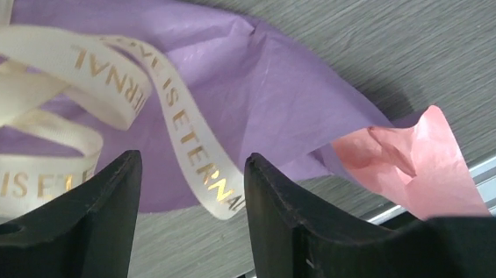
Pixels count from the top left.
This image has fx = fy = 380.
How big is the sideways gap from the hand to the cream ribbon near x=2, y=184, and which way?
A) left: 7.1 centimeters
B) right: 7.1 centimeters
A)
